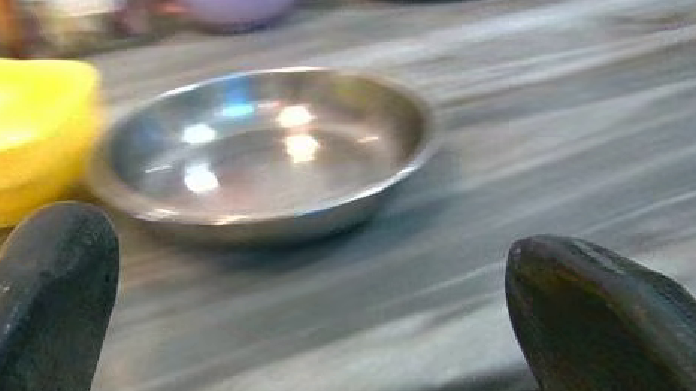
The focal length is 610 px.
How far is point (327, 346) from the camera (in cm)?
20.8
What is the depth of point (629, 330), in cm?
7.1
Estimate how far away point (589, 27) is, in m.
0.45
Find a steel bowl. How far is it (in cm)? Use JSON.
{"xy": [263, 149], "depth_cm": 31.7}
